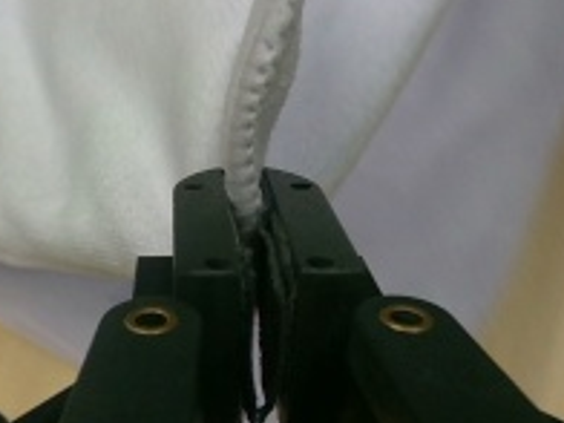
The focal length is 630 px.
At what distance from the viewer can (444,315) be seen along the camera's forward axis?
79mm

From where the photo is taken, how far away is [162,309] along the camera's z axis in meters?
0.076

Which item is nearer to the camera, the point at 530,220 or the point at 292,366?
the point at 292,366

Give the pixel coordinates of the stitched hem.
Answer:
(248, 133)

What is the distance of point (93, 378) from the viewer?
2.48 inches

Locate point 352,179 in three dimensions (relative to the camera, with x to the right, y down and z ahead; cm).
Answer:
(2.8, -1.3, 26.2)

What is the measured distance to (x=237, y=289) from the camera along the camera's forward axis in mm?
82

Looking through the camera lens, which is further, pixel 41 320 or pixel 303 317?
pixel 41 320

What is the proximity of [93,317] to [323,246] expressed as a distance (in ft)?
0.575

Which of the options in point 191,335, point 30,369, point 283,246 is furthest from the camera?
point 30,369

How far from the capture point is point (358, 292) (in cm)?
8.3

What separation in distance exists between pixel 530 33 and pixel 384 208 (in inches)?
4.41

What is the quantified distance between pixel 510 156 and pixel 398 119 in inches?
1.84

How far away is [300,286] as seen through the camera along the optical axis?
81mm

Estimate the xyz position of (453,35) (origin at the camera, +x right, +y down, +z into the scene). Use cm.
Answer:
(7.6, -7.9, 29.8)

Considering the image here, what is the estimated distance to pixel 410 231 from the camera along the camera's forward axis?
247 mm

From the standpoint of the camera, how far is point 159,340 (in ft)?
0.232
